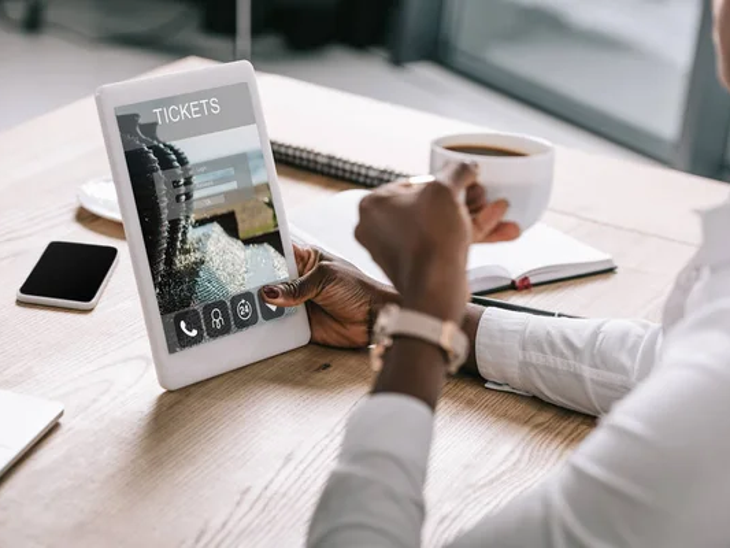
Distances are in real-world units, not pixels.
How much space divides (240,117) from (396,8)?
347 centimetres

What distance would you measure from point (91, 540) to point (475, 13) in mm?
3778

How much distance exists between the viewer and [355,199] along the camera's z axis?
57.4 inches

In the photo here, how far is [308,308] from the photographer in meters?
1.16

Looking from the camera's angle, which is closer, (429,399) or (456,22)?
(429,399)

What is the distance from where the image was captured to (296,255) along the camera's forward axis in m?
1.18

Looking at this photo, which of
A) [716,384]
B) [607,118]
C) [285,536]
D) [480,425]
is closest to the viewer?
[716,384]

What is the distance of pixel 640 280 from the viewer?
134 cm

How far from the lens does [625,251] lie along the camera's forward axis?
1418mm

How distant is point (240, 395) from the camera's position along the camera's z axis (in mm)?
1063

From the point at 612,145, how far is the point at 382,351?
3.10m

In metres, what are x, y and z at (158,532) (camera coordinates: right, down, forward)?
(-0.16, 0.20, 0.86)

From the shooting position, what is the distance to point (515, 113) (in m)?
4.06

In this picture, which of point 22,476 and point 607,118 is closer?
point 22,476

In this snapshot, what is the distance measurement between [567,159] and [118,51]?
10.3 ft

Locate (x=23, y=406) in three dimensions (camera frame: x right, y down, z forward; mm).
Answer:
(-313, 121, 1000)

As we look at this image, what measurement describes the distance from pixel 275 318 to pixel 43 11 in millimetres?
4214

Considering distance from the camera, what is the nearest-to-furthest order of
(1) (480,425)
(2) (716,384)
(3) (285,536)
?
(2) (716,384) → (3) (285,536) → (1) (480,425)

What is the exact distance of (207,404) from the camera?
1.05m

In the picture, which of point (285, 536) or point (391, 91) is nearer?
point (285, 536)

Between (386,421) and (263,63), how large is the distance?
3.77 metres

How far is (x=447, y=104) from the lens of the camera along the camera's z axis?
4093mm

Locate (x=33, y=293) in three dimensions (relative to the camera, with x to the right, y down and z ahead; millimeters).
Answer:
(-367, 22, 1206)
